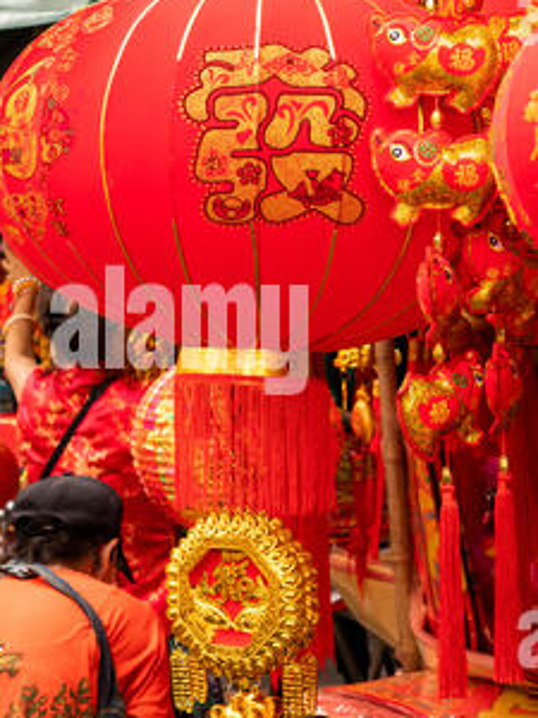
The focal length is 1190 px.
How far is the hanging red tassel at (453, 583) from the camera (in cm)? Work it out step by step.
Edge pixels: (449, 470), (449, 698)
Physical size: about 35.1 cm
Size in pixels = 698 - 470 = 228 px
Distance = focal length * physical size / size in pixels = 1190 * 35.1 / 228 = 183.2 cm
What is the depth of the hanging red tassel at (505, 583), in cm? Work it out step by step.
Edge pixels: (507, 455), (507, 684)
Physical size: about 34.4 cm
Size in pixels = 684 - 455 = 229 px
Distance = focal length * physical size / size in pixels = 1190 * 34.4 / 229 = 178.8 cm
